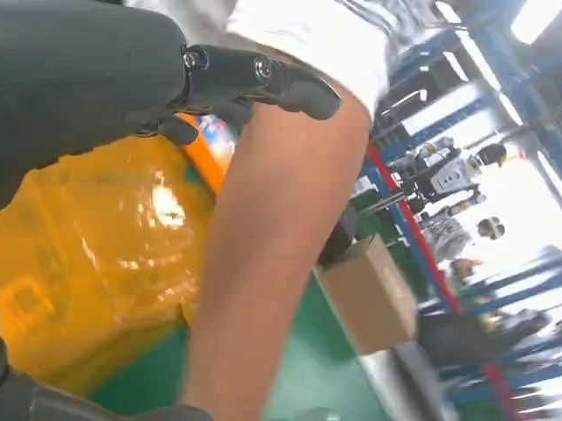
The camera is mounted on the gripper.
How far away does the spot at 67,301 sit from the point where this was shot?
0.311 metres, roughly.

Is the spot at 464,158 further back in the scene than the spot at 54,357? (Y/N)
Y

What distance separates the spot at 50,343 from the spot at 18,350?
About 0.025 metres apart.

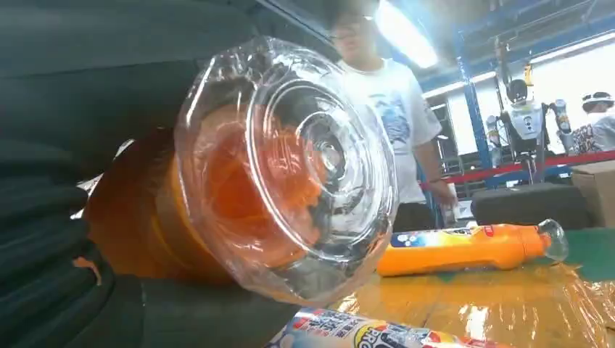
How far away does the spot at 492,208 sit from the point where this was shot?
0.782 metres, roughly.

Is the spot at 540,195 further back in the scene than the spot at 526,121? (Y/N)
N

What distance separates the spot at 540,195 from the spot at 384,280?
About 0.460 metres apart.

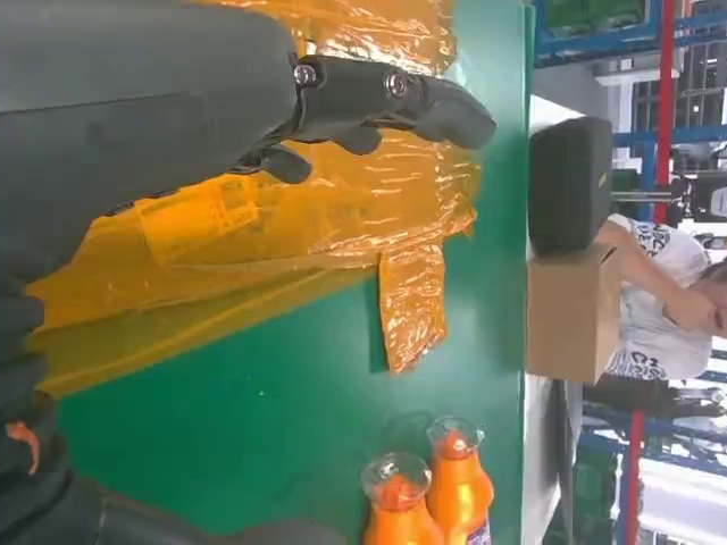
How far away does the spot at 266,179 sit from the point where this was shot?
0.327 metres, roughly.

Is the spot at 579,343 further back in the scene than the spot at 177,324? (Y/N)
Y

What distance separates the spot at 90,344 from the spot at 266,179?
About 0.145 metres apart.

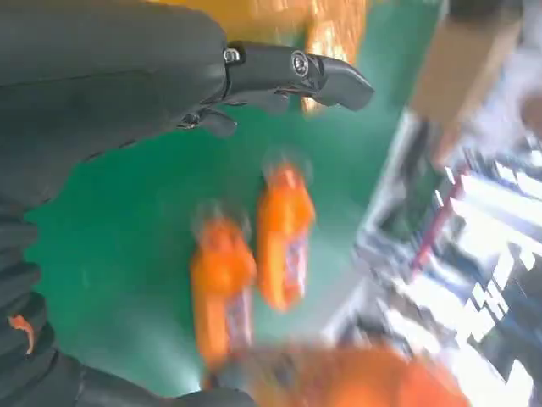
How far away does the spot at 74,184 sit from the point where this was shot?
0.276 metres, roughly.

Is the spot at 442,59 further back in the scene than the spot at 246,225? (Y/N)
Y

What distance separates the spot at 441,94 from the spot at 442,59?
About 0.077 metres apart.

